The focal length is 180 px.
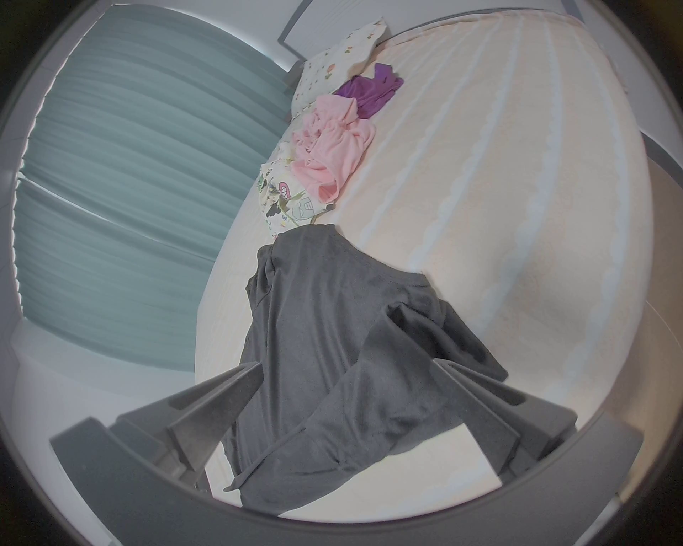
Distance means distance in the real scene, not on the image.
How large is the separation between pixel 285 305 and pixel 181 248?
5.228ft

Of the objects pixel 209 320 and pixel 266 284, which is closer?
pixel 266 284

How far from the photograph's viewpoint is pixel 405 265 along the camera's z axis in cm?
17.4

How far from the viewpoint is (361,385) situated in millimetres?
138

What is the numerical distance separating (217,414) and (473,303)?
0.167 meters

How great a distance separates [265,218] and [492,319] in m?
0.391

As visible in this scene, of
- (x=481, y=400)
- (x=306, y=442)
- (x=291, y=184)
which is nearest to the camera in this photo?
(x=481, y=400)

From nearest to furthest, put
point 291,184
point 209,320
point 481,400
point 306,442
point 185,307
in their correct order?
point 481,400 < point 306,442 < point 291,184 < point 209,320 < point 185,307

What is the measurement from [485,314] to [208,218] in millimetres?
1722

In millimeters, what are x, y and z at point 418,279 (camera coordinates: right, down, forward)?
(64, 5, 146)

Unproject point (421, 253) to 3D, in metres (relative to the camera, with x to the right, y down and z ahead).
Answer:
(0.076, -0.018, 0.166)

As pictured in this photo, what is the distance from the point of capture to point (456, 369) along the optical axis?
7.3cm

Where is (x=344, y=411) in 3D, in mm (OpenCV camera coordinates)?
(3, 130, 148)

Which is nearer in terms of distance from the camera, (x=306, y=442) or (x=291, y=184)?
(x=306, y=442)

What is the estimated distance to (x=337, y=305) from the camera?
0.690 feet

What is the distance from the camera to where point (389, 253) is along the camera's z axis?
19.2cm

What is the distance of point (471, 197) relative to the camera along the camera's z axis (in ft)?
0.469

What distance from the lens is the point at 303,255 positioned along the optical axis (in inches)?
10.98

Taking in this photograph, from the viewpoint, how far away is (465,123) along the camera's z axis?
0.531 feet

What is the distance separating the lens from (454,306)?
0.430ft

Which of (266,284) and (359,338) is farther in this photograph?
(266,284)

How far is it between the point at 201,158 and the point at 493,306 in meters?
1.715

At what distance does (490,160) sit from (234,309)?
2.050 ft
